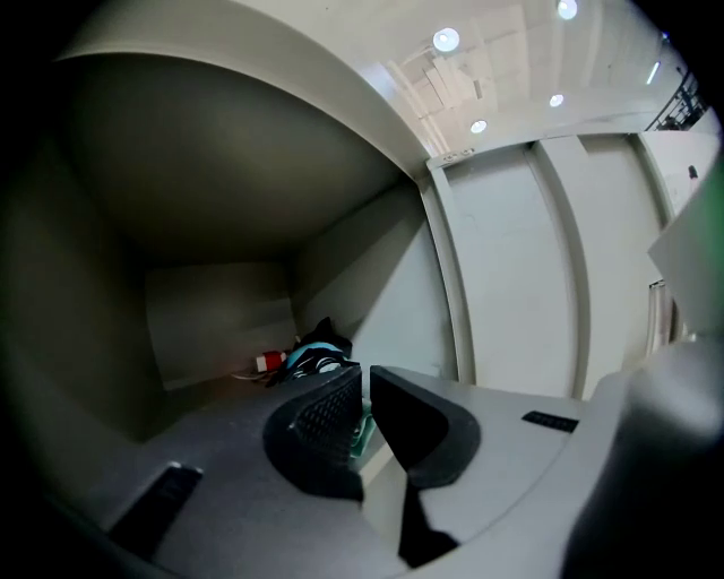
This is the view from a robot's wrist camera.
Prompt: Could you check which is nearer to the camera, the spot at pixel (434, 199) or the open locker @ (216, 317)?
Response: The spot at pixel (434, 199).

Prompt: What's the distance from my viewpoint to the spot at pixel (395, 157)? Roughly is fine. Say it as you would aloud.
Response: One hundred eighteen millimetres.

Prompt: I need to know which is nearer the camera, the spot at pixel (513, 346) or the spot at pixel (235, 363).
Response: The spot at pixel (513, 346).

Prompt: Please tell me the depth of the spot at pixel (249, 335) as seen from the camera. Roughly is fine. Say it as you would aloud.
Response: Two hundred eighty-nine millimetres.

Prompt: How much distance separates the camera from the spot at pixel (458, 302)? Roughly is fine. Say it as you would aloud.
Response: One hundred twenty-eight millimetres.

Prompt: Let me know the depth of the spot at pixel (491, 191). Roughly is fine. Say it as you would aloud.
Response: One hundred sixteen millimetres.

